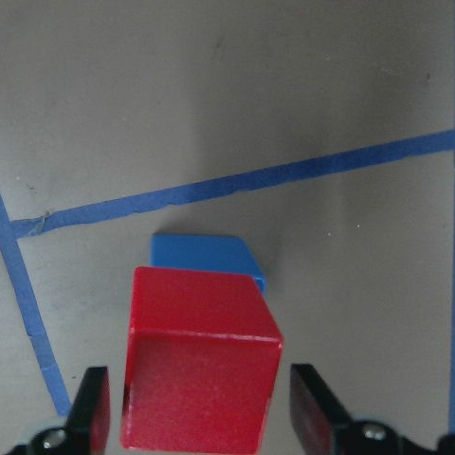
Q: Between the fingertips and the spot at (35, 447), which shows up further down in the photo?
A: the spot at (35, 447)
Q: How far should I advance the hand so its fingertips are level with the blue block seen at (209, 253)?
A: 54mm
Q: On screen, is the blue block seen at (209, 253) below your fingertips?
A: no
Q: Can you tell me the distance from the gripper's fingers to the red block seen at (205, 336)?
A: 31mm
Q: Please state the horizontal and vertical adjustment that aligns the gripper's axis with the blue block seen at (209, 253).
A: 9mm to the right; 39mm up
